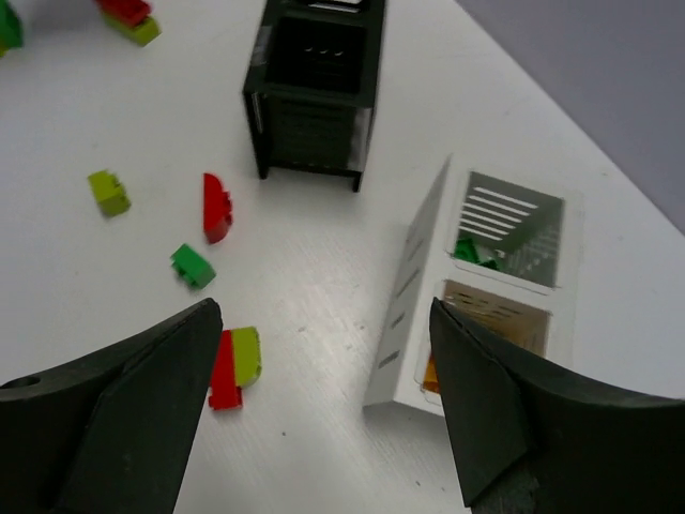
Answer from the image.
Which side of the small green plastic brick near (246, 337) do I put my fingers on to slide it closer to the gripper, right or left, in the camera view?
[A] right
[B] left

[B]

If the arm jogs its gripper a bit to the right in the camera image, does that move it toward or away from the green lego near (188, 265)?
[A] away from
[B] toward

[A]

